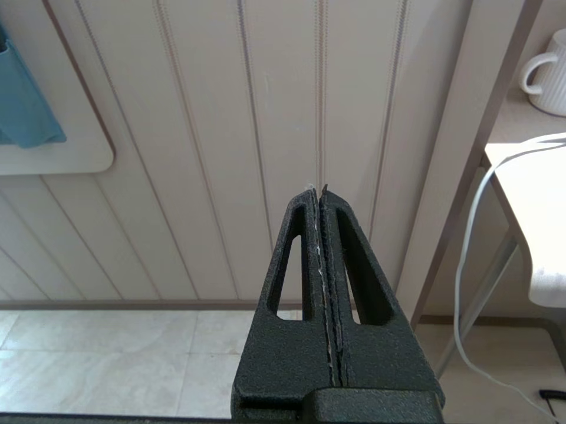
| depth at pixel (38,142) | 69.1 centimeters. |
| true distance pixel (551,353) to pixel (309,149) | 84.9 centimeters. |
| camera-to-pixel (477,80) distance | 49.0 centimeters. |
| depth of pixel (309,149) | 73.3 centimeters. |
